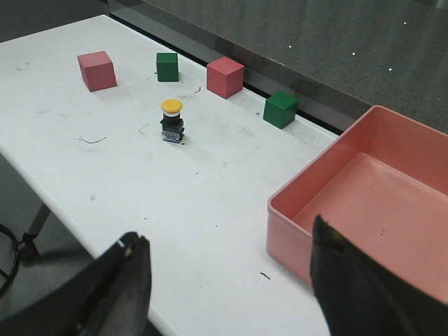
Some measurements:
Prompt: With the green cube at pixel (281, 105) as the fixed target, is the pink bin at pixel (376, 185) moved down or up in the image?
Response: Up

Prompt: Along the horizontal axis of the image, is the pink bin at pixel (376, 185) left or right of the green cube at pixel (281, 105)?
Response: Right

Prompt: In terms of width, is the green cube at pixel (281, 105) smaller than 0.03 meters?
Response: No

